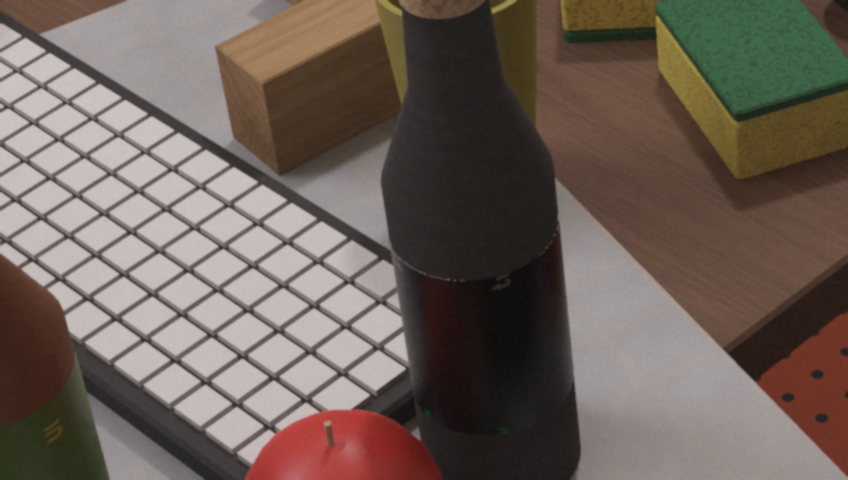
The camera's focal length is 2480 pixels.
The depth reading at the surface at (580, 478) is 93.0 cm.
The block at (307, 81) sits 106.7 cm from the camera.
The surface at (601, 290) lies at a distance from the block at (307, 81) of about 16.2 cm.
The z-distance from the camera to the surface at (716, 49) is 106.0 cm.
